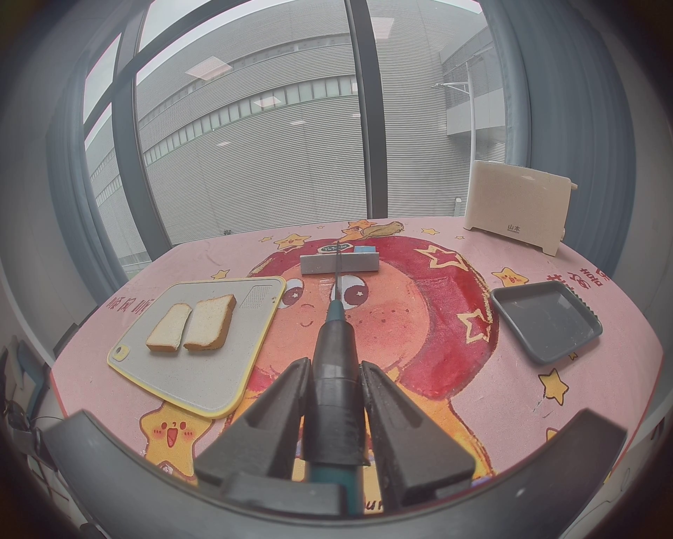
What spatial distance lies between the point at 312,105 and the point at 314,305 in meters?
0.942

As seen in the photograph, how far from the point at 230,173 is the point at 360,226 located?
89.6 cm

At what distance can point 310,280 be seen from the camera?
25.8 centimetres

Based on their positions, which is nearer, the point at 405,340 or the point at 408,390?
the point at 408,390

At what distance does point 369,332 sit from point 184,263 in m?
0.467

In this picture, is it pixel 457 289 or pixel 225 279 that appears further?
pixel 225 279

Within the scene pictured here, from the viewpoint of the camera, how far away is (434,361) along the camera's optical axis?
133mm

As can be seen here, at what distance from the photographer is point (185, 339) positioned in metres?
0.158

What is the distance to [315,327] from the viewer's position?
0.183m

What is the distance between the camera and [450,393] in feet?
0.352

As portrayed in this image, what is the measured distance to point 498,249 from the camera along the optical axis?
27.6cm

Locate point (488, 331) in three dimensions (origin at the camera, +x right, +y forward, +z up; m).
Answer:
(0.152, 0.144, -0.061)

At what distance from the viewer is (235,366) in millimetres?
144

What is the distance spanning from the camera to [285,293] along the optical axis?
23.7cm

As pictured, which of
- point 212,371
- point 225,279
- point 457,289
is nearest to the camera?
point 212,371

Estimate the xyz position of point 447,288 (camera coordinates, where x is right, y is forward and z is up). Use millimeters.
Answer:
(141, 208, -23)

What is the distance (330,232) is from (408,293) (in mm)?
254

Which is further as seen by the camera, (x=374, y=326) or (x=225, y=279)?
(x=225, y=279)

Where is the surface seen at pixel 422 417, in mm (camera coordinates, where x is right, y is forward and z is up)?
(30, 48, -50)

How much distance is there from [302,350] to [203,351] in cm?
10.8

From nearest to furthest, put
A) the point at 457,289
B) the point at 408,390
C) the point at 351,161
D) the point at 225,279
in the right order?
the point at 408,390 → the point at 457,289 → the point at 225,279 → the point at 351,161

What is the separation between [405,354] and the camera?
14.5 cm

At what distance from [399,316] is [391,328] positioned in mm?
19
